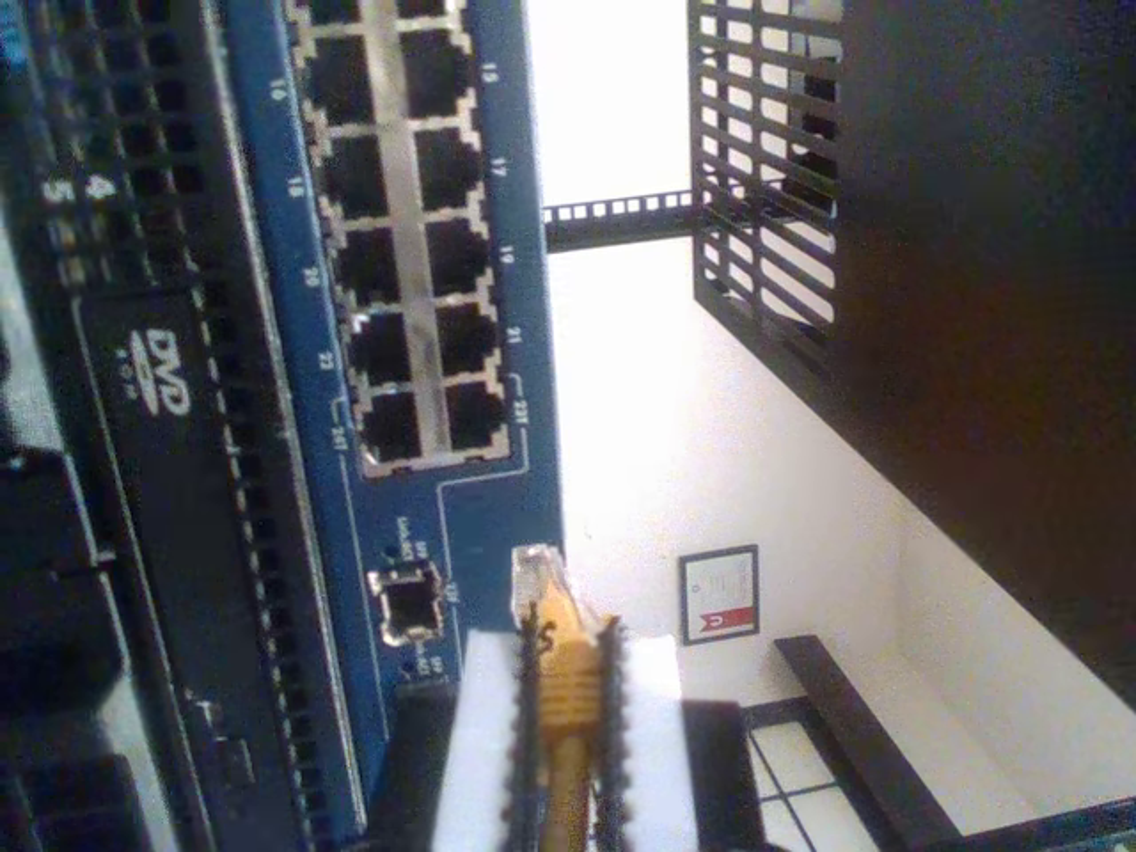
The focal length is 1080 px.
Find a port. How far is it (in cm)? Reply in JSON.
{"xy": [409, 590], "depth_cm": 19.6}
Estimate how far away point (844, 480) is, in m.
3.41
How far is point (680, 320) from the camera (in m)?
2.93
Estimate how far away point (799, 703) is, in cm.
378.2
